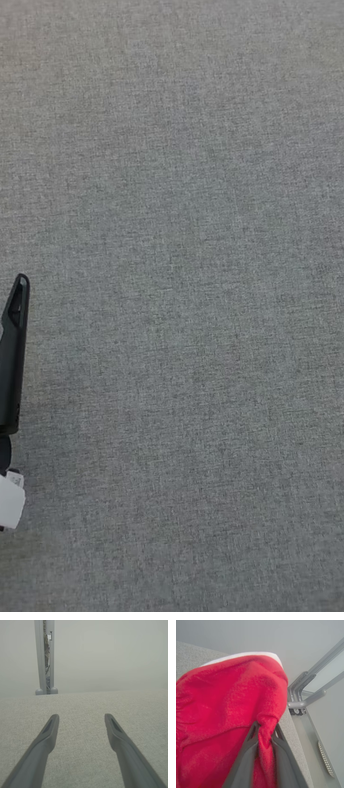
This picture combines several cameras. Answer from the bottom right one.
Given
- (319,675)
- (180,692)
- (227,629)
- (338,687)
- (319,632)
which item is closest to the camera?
(180,692)

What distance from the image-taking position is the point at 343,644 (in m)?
0.54

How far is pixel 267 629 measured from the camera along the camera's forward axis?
0.45 m

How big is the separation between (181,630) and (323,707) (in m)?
0.74

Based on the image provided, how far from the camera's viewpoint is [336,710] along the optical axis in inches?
22.79

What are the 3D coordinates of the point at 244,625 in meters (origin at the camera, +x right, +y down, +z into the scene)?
(-0.059, -0.288, 0.424)

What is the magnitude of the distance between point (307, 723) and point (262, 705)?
0.76 metres

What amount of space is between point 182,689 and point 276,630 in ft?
1.54

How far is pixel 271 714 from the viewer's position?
8.0 centimetres

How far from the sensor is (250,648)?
508 mm

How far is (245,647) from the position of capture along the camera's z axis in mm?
501

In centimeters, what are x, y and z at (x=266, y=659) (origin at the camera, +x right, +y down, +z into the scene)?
(0.5, -3.8, 9.8)

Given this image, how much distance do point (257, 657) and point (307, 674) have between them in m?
0.69

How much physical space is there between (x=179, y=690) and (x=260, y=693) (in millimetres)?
72

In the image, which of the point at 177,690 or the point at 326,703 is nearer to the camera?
the point at 177,690

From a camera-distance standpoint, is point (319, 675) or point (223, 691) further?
point (319, 675)

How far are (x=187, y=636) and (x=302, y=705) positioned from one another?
0.68 metres

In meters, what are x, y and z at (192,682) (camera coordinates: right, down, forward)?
(-0.058, -0.019, 0.100)

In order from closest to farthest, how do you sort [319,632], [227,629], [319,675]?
[227,629], [319,632], [319,675]

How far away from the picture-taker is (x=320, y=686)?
2.471 ft

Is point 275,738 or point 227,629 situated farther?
point 227,629

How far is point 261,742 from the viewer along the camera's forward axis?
0.07 meters

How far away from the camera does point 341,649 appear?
1.805 ft
